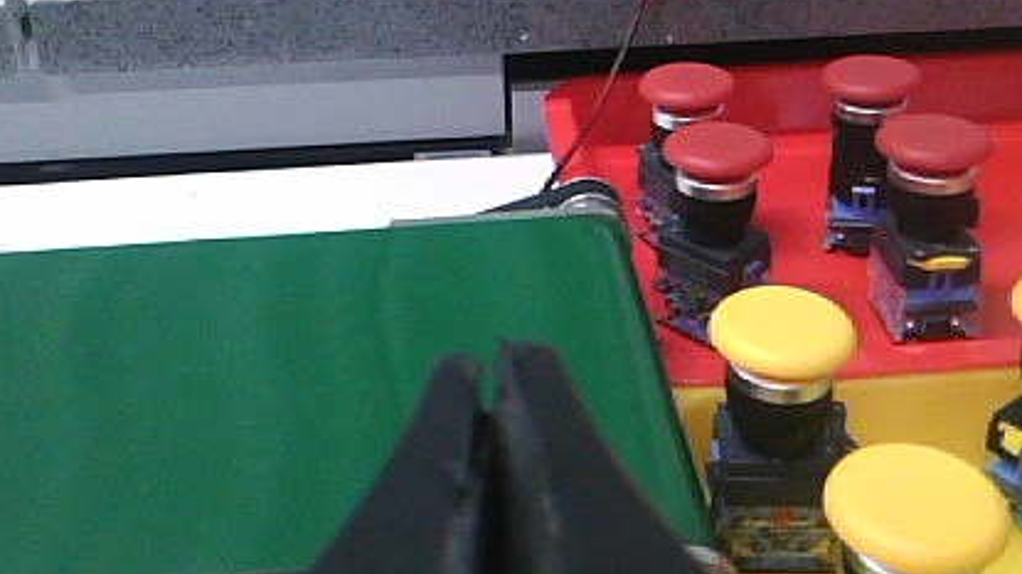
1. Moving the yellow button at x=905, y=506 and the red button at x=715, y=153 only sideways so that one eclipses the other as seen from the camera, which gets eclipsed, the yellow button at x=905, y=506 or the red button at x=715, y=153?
the red button
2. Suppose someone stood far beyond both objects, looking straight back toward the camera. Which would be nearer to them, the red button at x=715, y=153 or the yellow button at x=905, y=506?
the red button
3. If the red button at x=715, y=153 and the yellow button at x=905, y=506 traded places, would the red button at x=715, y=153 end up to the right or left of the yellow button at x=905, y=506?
right
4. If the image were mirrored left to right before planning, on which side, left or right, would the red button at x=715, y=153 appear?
left
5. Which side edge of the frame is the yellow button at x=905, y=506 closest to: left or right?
right
